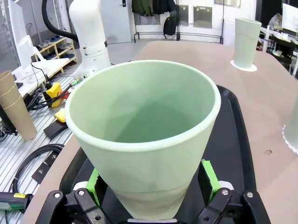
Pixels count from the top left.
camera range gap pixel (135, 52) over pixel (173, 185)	3.059 m
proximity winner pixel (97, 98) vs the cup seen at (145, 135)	pixel (97, 98)
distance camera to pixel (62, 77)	0.846 m
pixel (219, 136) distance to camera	0.268 m
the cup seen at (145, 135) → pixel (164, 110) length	0.030 m
